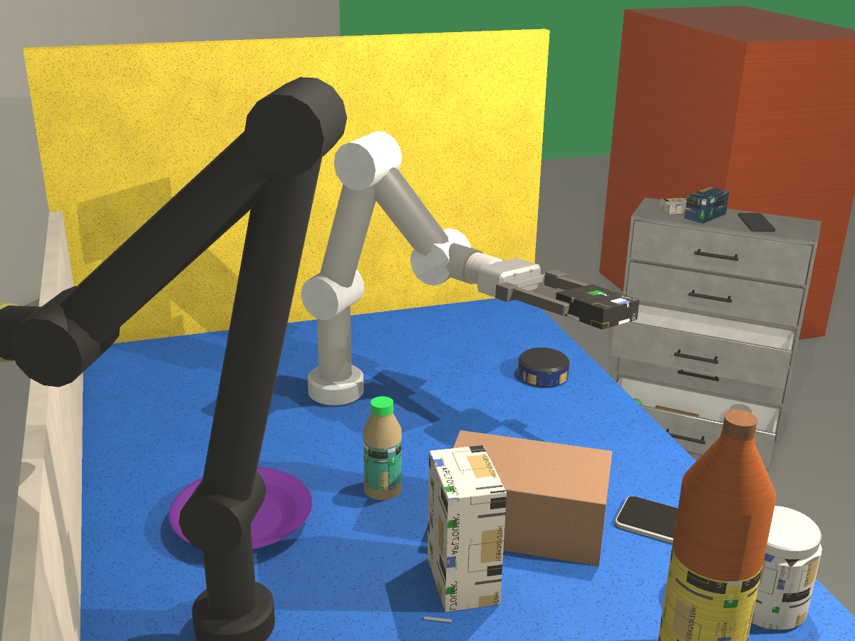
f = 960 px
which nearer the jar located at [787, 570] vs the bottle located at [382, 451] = jar
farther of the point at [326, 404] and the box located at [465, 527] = point at [326, 404]
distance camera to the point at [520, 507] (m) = 1.17
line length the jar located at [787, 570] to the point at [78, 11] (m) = 3.80
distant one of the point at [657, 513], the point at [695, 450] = point at [695, 450]
